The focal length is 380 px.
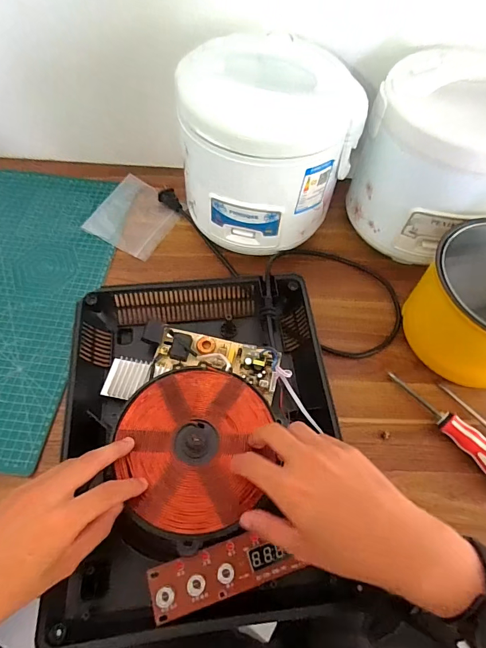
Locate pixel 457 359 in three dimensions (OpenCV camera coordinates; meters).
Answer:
(0.252, 0.042, 0.448)

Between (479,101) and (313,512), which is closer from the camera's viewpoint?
(313,512)

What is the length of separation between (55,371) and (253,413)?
9.84 inches

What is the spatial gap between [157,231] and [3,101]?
33.2cm

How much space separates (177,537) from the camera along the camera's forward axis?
319 mm

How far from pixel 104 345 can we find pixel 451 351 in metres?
0.41

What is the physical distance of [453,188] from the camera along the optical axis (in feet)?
1.42

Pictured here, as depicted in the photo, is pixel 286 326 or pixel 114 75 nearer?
pixel 286 326

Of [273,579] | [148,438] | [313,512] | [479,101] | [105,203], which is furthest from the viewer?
[105,203]

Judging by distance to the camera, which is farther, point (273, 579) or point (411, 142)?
point (411, 142)

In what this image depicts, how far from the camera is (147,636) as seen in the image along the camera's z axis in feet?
0.99

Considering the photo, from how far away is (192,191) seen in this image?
0.51 m

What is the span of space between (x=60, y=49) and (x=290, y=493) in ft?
2.26

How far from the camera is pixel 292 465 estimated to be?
28.8cm

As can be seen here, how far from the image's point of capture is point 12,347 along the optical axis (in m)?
0.47

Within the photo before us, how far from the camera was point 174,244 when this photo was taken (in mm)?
565

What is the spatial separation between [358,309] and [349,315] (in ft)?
0.05

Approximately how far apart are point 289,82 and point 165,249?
0.875ft

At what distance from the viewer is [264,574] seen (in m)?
0.32

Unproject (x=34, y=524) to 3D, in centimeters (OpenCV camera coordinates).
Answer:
(-14.0, 13.5, 25.7)

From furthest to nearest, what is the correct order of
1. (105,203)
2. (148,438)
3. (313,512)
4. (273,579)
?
(105,203), (148,438), (273,579), (313,512)

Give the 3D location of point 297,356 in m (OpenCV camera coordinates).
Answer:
(0.066, 0.039, 0.459)

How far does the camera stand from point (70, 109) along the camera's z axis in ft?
2.02
